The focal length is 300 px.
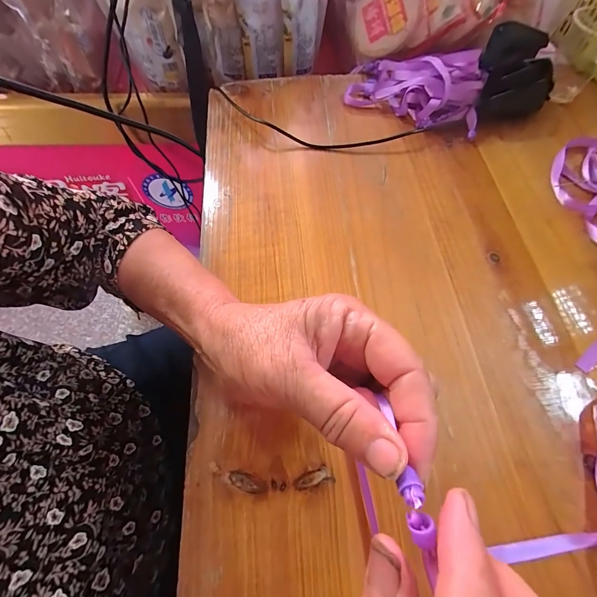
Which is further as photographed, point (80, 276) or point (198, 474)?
point (80, 276)

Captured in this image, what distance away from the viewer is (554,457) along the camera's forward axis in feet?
0.691

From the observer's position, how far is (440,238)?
0.950 feet

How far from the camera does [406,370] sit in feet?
0.414

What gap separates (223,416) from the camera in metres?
0.225

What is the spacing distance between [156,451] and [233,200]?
287mm

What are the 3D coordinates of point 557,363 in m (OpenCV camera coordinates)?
(0.202, 0.051, 0.237)

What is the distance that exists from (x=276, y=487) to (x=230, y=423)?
0.175ft

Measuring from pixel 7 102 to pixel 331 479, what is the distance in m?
0.654

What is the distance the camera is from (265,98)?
383mm

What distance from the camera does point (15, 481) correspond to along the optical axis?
0.206 metres

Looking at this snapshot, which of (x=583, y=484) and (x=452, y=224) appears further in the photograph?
(x=452, y=224)

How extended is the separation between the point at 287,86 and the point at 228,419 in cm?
39.9

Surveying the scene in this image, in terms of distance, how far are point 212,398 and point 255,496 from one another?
7.2 cm

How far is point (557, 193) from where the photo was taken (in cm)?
30.5

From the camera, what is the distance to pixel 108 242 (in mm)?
242

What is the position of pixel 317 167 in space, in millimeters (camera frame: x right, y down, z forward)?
(21, -144, 333)

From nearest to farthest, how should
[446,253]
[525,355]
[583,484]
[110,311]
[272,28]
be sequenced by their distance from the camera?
[583,484] → [525,355] → [446,253] → [272,28] → [110,311]

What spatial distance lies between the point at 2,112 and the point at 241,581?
66.0cm

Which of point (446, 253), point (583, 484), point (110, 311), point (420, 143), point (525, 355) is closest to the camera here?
point (583, 484)

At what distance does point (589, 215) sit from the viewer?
0.982 feet

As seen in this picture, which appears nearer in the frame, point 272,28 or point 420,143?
point 420,143

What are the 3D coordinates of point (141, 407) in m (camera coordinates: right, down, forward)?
(-0.179, 0.124, 0.347)
